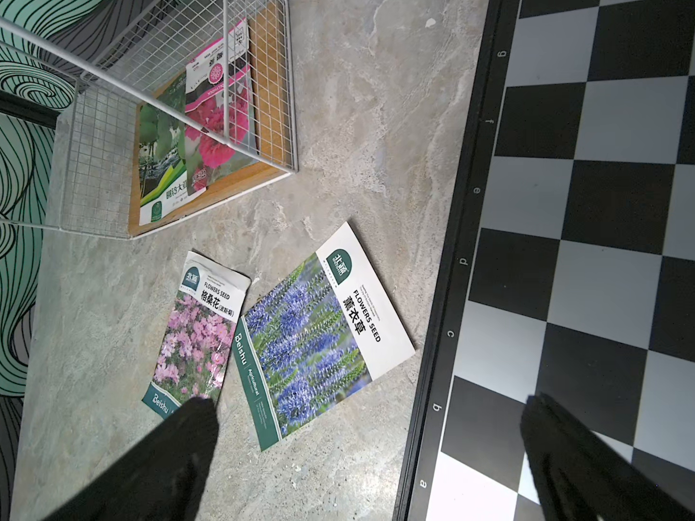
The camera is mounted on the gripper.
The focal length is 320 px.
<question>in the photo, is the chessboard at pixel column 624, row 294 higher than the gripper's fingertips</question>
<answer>yes</answer>
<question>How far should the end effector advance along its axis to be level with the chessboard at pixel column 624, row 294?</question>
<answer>around 6.2cm</answer>
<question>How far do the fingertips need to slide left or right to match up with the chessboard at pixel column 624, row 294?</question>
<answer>right 12.2cm</answer>
